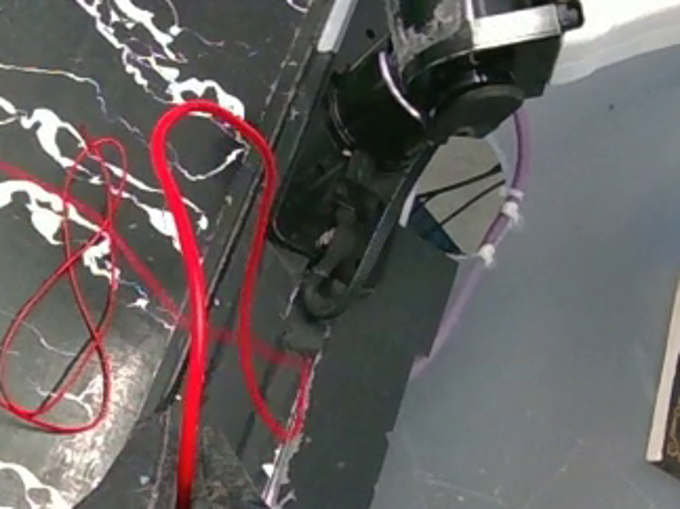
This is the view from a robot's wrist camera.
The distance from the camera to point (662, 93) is 68.9 cm.
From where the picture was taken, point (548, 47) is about 42.1 cm away.
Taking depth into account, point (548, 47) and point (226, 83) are 17.2 cm apart.
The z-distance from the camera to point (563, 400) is 55.9 cm.
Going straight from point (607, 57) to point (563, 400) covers 21.3 cm.
